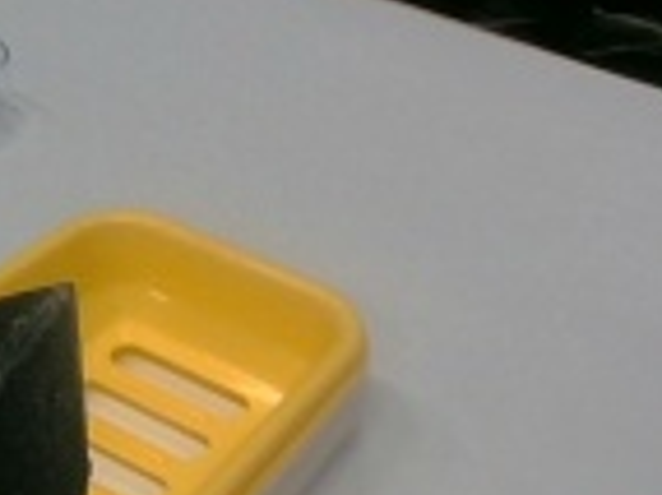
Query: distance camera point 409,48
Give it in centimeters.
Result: ~49.6 centimeters.
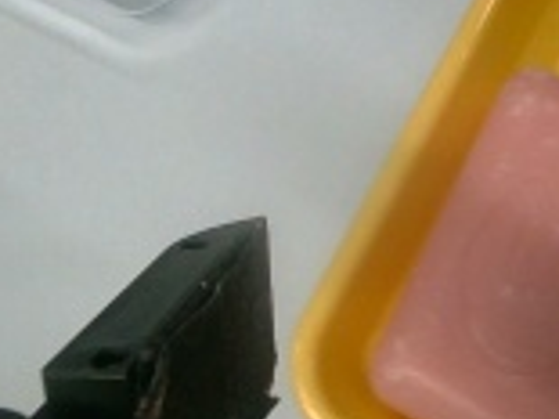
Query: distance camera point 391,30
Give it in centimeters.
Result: ~21.6 centimeters.
